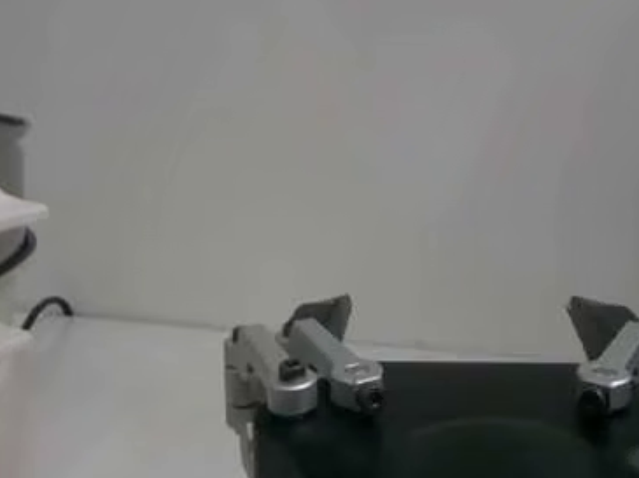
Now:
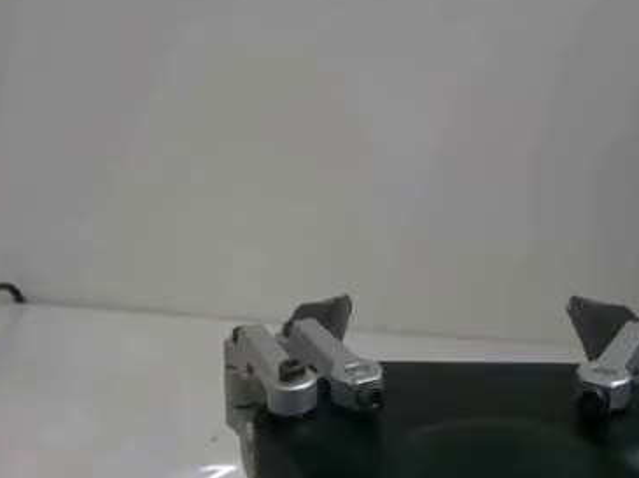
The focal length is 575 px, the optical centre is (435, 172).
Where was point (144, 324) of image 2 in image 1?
[186, 339]
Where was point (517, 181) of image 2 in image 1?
[555, 197]
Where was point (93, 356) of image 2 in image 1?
[138, 371]
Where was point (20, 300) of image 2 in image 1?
[69, 313]
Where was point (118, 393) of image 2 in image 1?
[161, 409]
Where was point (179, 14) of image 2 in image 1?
[219, 34]
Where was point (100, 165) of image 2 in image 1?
[144, 182]
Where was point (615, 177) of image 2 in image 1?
out of view
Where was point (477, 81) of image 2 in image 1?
[514, 96]
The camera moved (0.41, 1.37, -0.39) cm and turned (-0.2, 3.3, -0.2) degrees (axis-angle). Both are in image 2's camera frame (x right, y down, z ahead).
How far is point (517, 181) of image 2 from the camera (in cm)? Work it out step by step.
In image 1: (555, 197)
Lens distortion: small
Corrected for the turn = (555, 197) rotated by (0.2, -3.3, 0.2) degrees = (521, 195)
Disparity in y = 195 - 181 = 14 px
Pixels from centre = 195 - 172 = 23 px
Depth = (focal length * move down - pixels from centre * move ahead) / disparity = (575 * 1.37 - 23 * (-0.39)) / 14 = (787.75 - (-8.97)) / 14 = 796.72 / 14 = 56.9 cm
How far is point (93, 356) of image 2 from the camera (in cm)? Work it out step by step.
In image 1: (138, 371)
Lens distortion: small
Corrected for the turn = (138, 371) rotated by (0.2, -3.3, 0.2) degrees = (94, 374)
Disparity in y = 374 - 356 = 18 px
Pixels from centre = 374 - 172 = 202 px
Depth = (focal length * move down - pixels from centre * move ahead) / disparity = (575 * 1.37 - 202 * (-0.39)) / 18 = (787.75 - (-78.78)) / 18 = 866.53 / 18 = 48.1 cm
